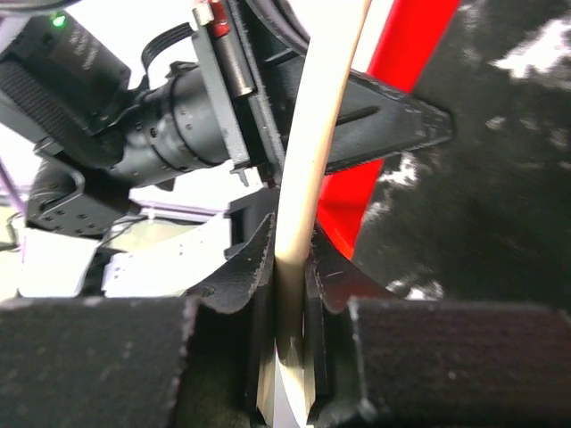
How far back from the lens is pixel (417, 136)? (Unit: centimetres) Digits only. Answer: 16.8
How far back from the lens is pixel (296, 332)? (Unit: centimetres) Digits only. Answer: 10.4
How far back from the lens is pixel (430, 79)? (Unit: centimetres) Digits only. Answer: 17.2
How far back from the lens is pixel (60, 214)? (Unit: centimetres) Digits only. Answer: 22.9
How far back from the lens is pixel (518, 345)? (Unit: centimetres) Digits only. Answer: 3.3
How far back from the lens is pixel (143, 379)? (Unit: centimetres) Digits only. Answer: 3.2
